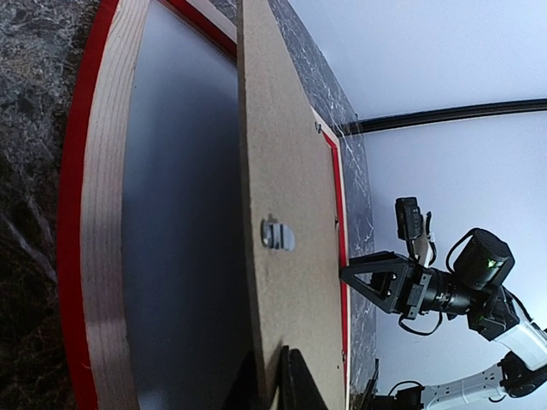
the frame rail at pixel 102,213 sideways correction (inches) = 2.3 to the left
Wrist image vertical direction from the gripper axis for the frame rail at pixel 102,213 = up
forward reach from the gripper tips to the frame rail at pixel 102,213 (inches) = 0.7
